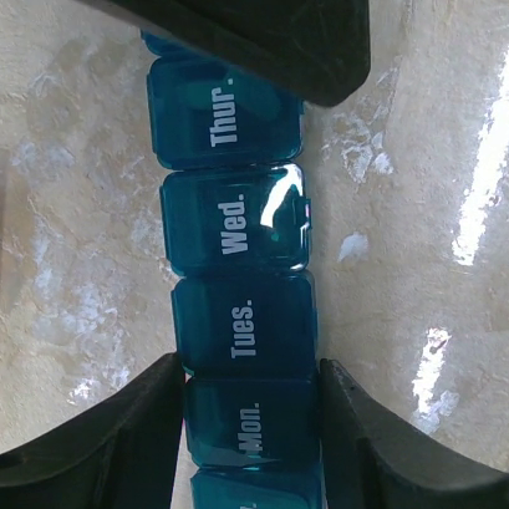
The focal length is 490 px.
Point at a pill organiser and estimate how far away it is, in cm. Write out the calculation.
Location: (242, 218)
Endpoints: (165, 225), (309, 216)
Size in pixels = sqrt((309 - 165)^2 + (225 - 216)^2) = 144 px
Physical size: about 3.9 cm
Distance from the camera = focal length * physical size / size in pixels = 490 * 3.9 / 144 = 13.3 cm
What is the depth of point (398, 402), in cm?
15.4
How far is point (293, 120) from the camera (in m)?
0.120
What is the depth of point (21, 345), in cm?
17.0
